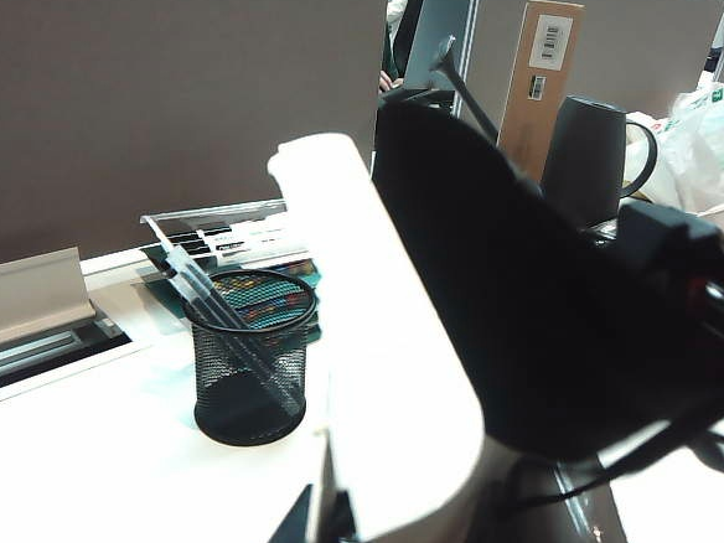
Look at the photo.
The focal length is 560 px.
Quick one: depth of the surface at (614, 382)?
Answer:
162 mm
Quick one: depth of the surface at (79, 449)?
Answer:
389 mm
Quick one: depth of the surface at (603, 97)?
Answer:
1066 mm
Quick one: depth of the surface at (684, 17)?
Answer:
1085 mm
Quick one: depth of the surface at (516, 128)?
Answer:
754 mm
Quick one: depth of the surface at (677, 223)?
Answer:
168 mm
